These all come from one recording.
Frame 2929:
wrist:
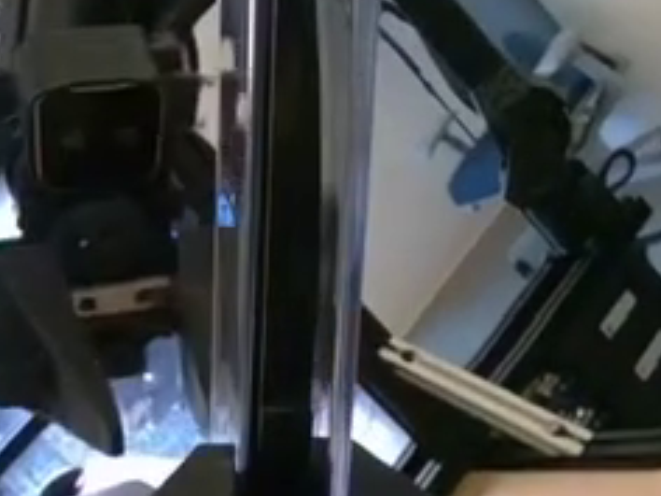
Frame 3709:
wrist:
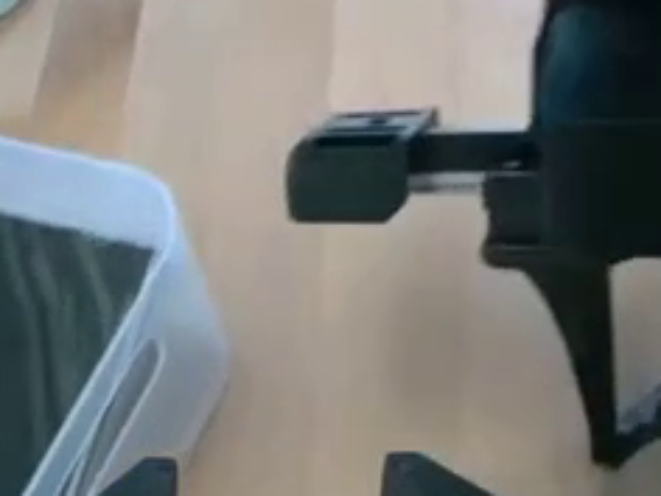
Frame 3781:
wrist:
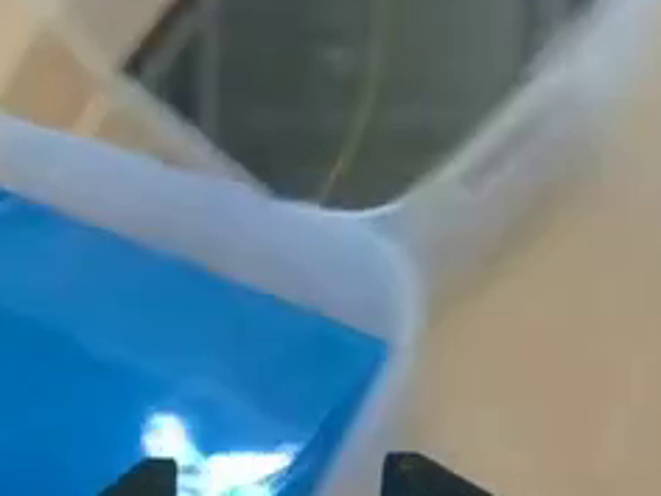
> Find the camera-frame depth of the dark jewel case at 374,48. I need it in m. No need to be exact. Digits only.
0.37
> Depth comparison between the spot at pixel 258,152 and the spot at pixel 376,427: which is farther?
spot at pixel 258,152
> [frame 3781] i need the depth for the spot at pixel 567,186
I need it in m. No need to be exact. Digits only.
0.34
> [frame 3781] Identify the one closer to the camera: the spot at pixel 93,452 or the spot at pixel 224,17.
spot at pixel 93,452
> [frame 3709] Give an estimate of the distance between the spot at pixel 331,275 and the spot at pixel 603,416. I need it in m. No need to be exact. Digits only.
0.11
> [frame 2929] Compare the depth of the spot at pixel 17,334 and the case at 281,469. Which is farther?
spot at pixel 17,334
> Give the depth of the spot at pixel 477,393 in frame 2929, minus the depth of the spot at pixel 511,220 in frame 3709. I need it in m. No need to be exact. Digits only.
0.40
